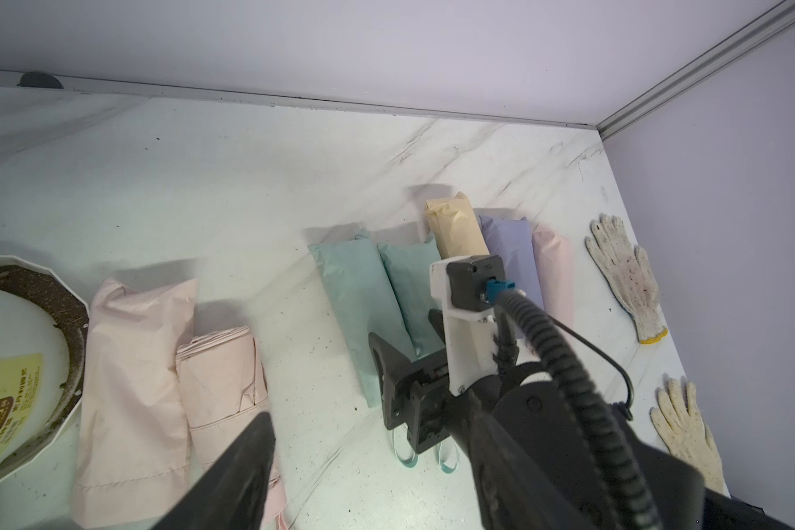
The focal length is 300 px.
**Is the lavender sleeve at <509, 247> found on the right side of the jaws from the camera's view?**
Yes.

**Is the pink sleeve at <553, 266> found on the right side of the jaws from the camera's view?**
Yes.

**Is the gripper going to be short of the pink sleeve at <553, 266> even after moving 200 millimeters in the direction it points?**
Yes.

**What is the distance between the camera and the lavender sleeve at <509, 247>? (Unit: mm) Roughly is fine.**
416 millimeters.

